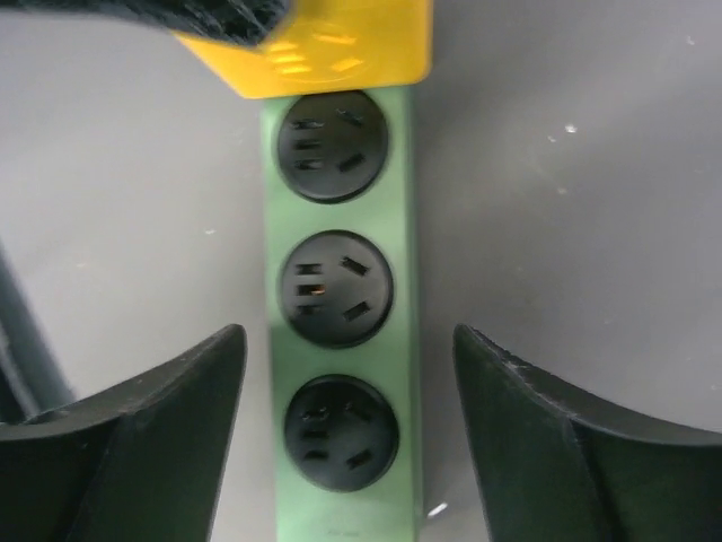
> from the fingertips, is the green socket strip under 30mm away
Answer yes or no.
no
